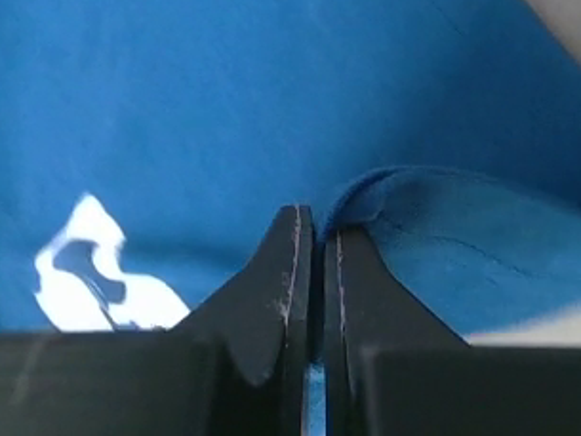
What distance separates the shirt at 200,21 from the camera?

26.5 centimetres.

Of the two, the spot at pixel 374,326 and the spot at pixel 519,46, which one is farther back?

The spot at pixel 519,46.

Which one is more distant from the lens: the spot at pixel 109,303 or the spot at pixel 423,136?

The spot at pixel 109,303.

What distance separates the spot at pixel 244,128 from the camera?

27.7 centimetres.

